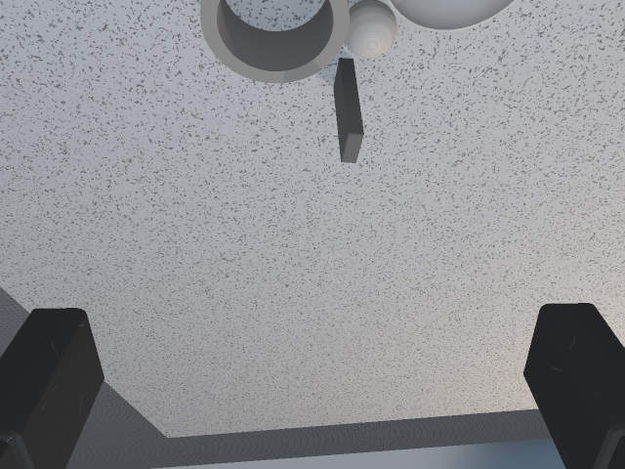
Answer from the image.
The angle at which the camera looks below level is 36 deg.
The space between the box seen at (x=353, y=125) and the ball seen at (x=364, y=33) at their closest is 2.0cm.
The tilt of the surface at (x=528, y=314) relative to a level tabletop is 0 deg.
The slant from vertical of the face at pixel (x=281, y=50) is 0 deg.
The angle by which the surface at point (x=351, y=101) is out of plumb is 0 deg.
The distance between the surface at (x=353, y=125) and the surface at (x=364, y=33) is 6.3cm.
